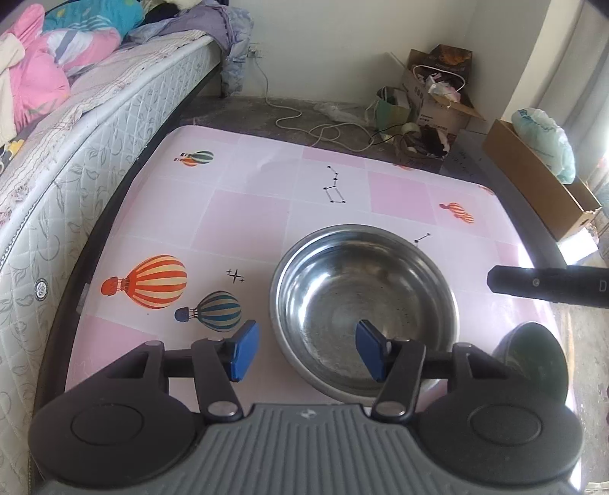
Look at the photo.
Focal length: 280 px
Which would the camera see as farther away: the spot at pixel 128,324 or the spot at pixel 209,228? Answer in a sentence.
Checking the spot at pixel 128,324 against the spot at pixel 209,228, the farther from the camera turns out to be the spot at pixel 209,228.
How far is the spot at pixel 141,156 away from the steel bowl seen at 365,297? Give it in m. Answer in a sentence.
The distance separating the spot at pixel 141,156 and the steel bowl seen at 365,297 is roughly 0.776 m.
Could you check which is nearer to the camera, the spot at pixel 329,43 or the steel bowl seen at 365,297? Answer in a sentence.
Weighing the spot at pixel 329,43 against the steel bowl seen at 365,297 for camera distance, the nearer is the steel bowl seen at 365,297.
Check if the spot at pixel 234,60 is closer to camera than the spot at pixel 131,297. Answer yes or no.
no
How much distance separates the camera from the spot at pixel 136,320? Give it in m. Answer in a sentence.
The spot at pixel 136,320 has a depth from the camera of 0.233 m.
